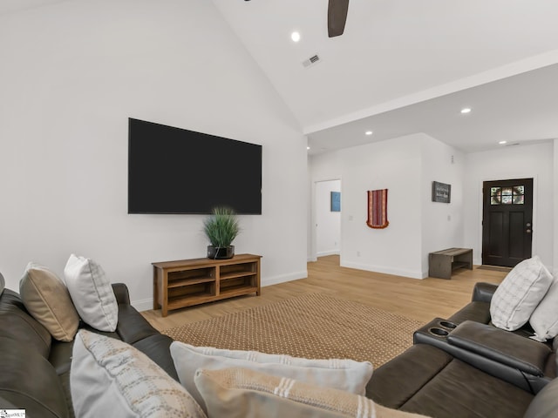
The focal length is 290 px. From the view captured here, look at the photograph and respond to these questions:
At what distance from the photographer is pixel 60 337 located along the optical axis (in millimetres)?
1499

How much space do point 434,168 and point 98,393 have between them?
20.0 ft

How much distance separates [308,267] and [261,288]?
197 centimetres

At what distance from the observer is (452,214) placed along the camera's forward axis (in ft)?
20.3

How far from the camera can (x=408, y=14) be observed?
9.82 feet

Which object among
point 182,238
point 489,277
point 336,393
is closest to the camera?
point 336,393

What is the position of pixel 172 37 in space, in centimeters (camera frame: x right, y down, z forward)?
(-135, -217, 359)

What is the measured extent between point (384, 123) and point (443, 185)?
2129 millimetres

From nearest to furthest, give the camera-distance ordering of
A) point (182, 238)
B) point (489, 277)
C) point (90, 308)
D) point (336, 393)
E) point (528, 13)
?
point (336, 393) → point (90, 308) → point (528, 13) → point (182, 238) → point (489, 277)

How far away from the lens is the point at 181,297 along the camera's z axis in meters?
3.54

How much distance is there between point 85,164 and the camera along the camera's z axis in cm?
297

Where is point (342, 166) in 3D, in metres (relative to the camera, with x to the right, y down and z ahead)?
(1.41, -0.94, 6.35)

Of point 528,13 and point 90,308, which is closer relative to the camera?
point 90,308

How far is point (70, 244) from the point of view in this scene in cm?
288

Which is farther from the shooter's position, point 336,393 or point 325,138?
point 325,138

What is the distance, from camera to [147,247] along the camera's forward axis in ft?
11.1

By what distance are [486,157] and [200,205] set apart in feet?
21.0

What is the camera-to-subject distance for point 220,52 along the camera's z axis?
13.3ft

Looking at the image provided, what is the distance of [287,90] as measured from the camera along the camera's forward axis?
15.1ft

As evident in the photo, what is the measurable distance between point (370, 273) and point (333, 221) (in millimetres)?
2916

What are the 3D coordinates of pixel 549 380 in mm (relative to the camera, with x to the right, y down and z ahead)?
(1047, 663, 1103)

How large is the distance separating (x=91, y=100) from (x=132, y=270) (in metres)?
1.90
